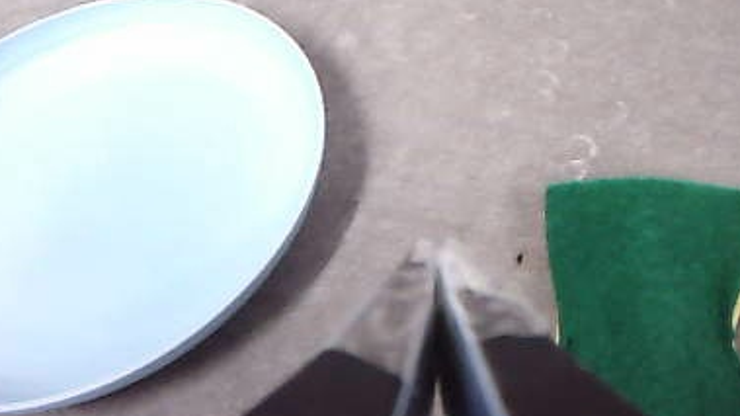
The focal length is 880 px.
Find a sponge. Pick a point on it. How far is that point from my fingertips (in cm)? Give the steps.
Where the fingertips would meet: pixel (438, 269), depth ~ 13.4 cm
Sponge: pixel (647, 252), depth ~ 27.9 cm
Forward = object depth - fingertip depth = 27.9 - 13.4 = 14.5 cm
Right of the fingertips ~ 6.6 cm
Down from the fingertips ~ 2.3 cm
Total distance = sqrt(forward**2 + right**2 + down**2) = sqrt(14.5**2 + 6.6**2 + 2.3**2) = 16.1 cm
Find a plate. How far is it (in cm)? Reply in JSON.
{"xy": [75, 208], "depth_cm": 35.5}
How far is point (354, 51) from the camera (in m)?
0.399
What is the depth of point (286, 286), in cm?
32.6
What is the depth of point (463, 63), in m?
0.384
